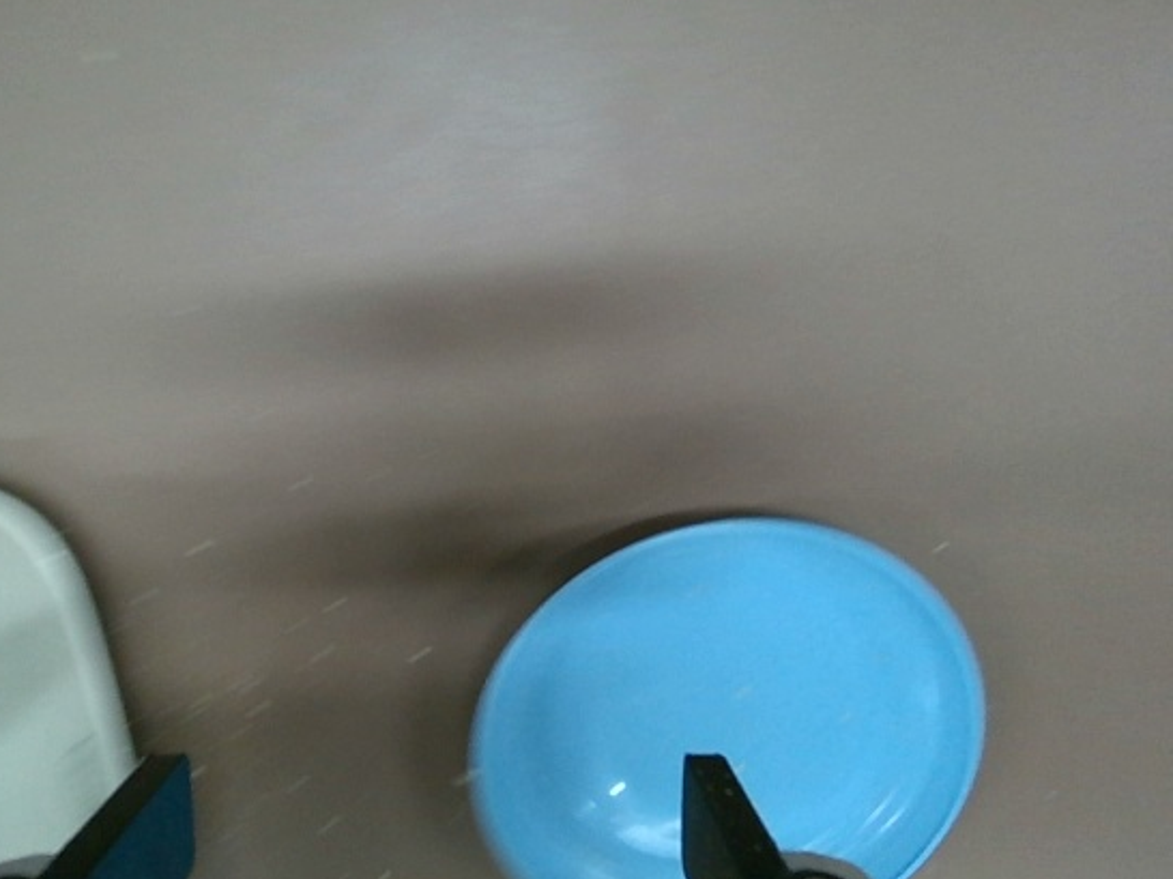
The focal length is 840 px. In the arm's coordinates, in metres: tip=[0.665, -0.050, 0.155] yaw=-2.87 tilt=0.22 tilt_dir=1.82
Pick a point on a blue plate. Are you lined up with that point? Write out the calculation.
Blue plate: pixel (778, 645)
Going straight down, the gripper lands at: (466, 489)
Offset right in the image ≈ 0.124 m
Offset up in the image ≈ -0.067 m
Image right, in the arm's axes = (cos(yaw), sin(yaw)) = (cos(-2.87), sin(-2.87)) = (-0.963, -0.268)
Image up, in the arm's axes = (-sin(yaw), cos(yaw)) = (0.268, -0.963)
Move = offset right · image right + offset up · image up = 0.124 · (-0.963, -0.268) + (-0.067) · (0.268, -0.963) = (-0.137, 0.031) m
New position = tip + move = (0.665, -0.050) + (-0.137, 0.031) = (0.528, -0.019) m
Distance to move = √((-0.137)² + 0.031²) = 0.140 m
Lined up (within 0.02 m)? 0.140 ≥ 0.02, so no
